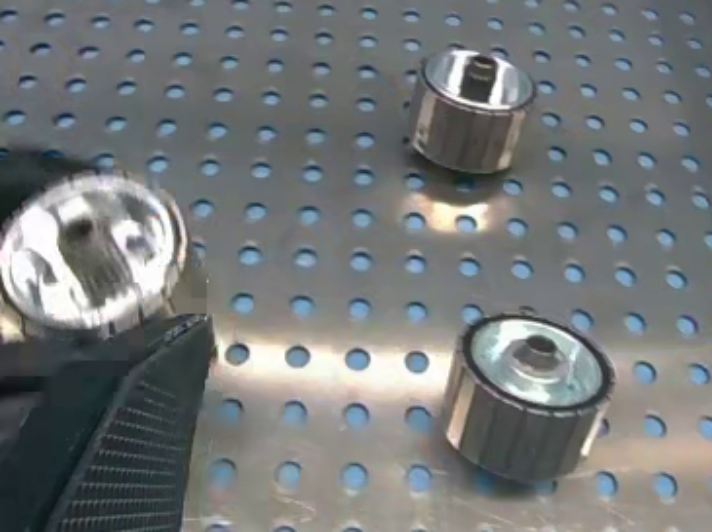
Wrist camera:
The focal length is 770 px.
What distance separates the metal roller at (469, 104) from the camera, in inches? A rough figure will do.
9 inches
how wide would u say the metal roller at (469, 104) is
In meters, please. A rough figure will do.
0.04 meters
